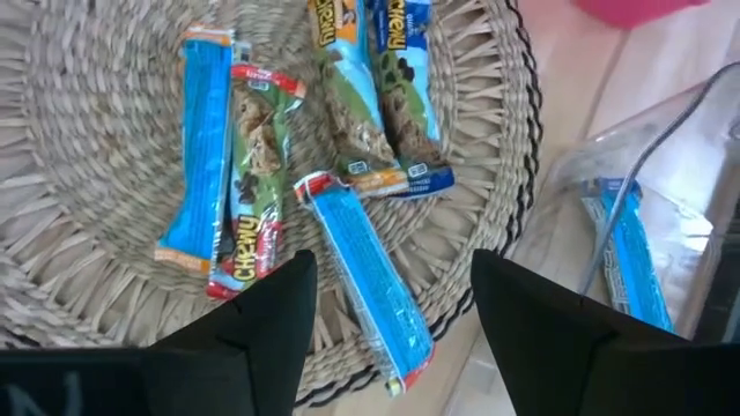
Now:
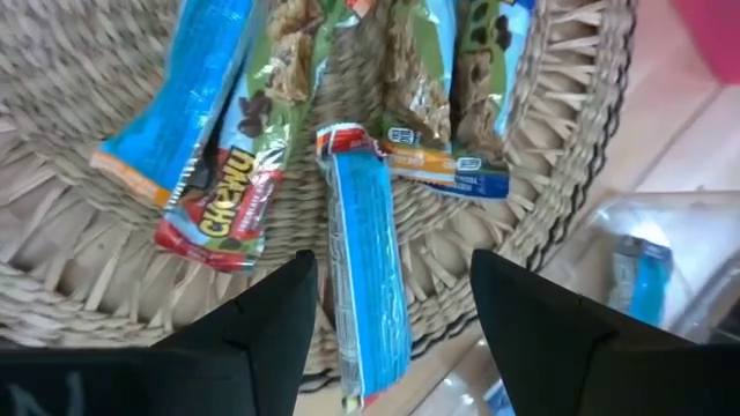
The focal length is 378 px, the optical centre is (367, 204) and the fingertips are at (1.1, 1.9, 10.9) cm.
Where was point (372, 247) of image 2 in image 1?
[362, 255]
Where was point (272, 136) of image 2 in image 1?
[263, 200]
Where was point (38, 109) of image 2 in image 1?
[116, 235]
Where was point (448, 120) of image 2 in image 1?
[387, 145]
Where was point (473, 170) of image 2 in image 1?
[423, 173]
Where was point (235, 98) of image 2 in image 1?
[232, 183]
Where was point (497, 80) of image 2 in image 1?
[415, 103]
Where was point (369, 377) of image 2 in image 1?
[399, 359]
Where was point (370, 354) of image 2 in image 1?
[392, 340]
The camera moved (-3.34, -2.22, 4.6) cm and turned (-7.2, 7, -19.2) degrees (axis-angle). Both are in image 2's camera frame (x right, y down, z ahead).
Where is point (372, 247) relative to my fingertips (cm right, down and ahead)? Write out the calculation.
Same point in image 1: (362, 255)
Lens distortion: small
Without the rotation = (362, 255) rotated by (7.2, -7, 19.2) degrees = (308, 196)
Parallax in x = 308 - 372 = -64 px
Pixels from centre = 308 - 367 = -59 px
Depth = (focal length · move right - pixels from centre · move ahead) / parallax = (378 · (-3.34) - (-59) · 4.6) / (-64) = (-1262.52 - (-271.4)) / (-64) = -991.12 / (-64) = 15.5 cm
Right of the camera = (x - centre x) · depth / focal length = (372 - 367) · 15.5 / 378 = 0.2 cm
Down from the camera = (y - centre y) · depth / focal length = (247 - 204) · 15.5 / 378 = 1.8 cm
From the fingertips = (right, down, depth) - fingertips = (0.2, 1.8, 15.5) - (1.1, 1.9, 10.9) = (-0.9, -0.1, 4.6) cm
Is that point where the fingertips would close? no
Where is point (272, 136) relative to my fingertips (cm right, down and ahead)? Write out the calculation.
Same point in image 1: (263, 200)
Lens distortion: small
Without the rotation = (263, 200) rotated by (7.2, -7, 19.2) degrees = (226, 108)
Parallax in x = 226 - 272 = -46 px
Pixels from centre = 226 - 367 = -141 px
Depth = (focal length · move right - pixels from centre · move ahead) / parallax = (378 · (-3.34) - (-141) · 4.6) / (-46) = (-1262.52 - (-648.6)) / (-46) = -613.92 / (-46) = 13.3 cm
Right of the camera = (x - centre x) · depth / focal length = (272 - 367) · 13.3 / 378 = -3.3 cm
Down from the camera = (y - centre y) · depth / focal length = (136 - 204) · 13.3 / 378 = -2.4 cm
From the fingertips = (right, down, depth) - fingertips = (-3.3, -2.4, 13.3) - (1.1, 1.9, 10.9) = (-4.4, -4.3, 2.4) cm
Is that point where the fingertips would close? no
